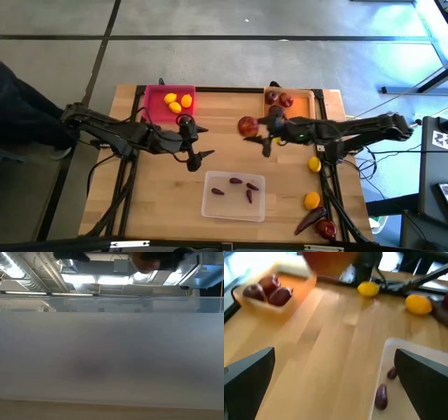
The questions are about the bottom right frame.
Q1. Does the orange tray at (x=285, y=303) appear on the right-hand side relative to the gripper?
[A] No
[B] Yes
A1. A

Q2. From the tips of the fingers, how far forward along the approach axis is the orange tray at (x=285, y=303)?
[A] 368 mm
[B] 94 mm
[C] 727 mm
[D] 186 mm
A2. A

